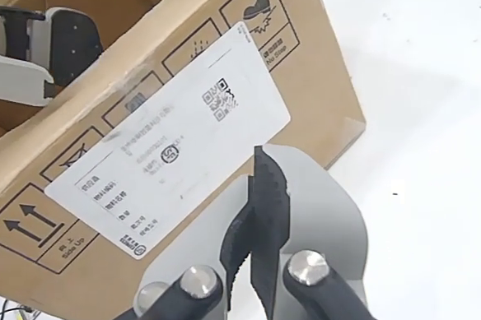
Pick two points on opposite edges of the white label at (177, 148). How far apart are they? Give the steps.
True size ≈ 12.4 cm
Endpoints: (90, 225), (267, 70)
Size in pixels = √((267 - 90)² + (225 - 70)²) = 235 px
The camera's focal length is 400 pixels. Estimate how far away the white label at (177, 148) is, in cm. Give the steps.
Depth = focal length · true size / size in pixels = 400 · 12.4 / 235 = 21.1 cm
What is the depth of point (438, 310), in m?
0.212
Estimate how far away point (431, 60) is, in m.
0.308
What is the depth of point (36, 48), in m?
0.291
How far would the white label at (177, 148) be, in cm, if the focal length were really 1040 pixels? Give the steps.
Depth = focal length · true size / size in pixels = 1040 · 12.4 / 235 = 54.9 cm
